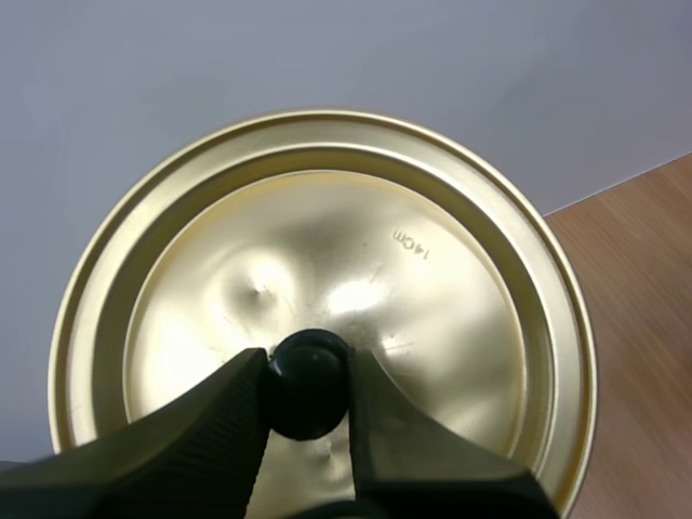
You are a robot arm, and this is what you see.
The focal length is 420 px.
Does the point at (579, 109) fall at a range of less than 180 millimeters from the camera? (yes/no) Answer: no
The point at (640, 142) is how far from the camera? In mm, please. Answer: 436 millimeters from the camera.
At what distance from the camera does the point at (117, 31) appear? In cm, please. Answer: 23.3 centimeters from the camera.
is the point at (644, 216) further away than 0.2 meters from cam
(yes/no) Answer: yes
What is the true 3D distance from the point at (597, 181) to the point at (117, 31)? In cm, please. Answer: Around 47.7 centimeters, point to point.
